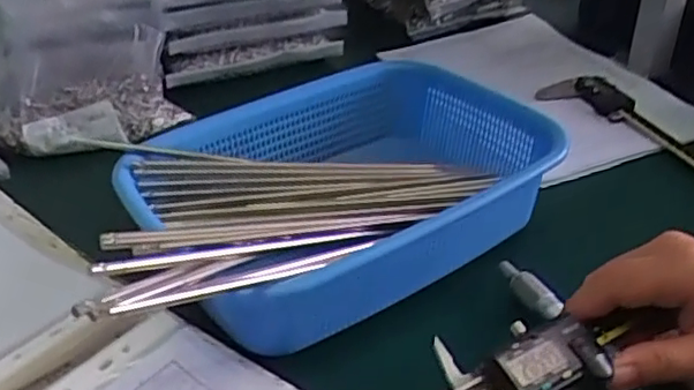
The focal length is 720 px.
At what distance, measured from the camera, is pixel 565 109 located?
2.153ft

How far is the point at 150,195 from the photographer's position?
48.6 centimetres

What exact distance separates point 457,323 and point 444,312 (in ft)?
0.036

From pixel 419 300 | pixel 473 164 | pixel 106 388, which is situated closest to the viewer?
pixel 106 388

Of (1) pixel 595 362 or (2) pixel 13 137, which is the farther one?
(2) pixel 13 137

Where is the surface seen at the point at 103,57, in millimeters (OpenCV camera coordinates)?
(-225, -127, 662)

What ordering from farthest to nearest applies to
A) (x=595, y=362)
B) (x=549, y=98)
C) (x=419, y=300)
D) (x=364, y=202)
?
1. (x=549, y=98)
2. (x=364, y=202)
3. (x=419, y=300)
4. (x=595, y=362)

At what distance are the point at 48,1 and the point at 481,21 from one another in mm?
455

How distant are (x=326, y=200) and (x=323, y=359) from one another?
4.86 inches

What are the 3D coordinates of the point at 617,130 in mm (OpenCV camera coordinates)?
(236, -56, 627)

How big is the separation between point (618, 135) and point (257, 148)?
31.0 cm

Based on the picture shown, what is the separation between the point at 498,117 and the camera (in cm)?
54.5

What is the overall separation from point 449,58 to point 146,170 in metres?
0.405

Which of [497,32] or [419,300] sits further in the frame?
[497,32]

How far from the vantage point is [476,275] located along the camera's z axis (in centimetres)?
49.1

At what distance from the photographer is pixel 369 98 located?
23.54 inches

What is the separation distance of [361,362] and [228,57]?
0.396 m

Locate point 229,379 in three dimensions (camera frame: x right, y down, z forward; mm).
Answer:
(-65, 102, 397)

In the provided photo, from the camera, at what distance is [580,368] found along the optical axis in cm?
31.9

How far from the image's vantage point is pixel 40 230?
0.515 metres

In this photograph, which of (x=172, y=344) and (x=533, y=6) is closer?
(x=172, y=344)

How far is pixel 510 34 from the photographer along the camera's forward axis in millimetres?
791

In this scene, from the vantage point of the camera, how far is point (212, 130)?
1.753ft
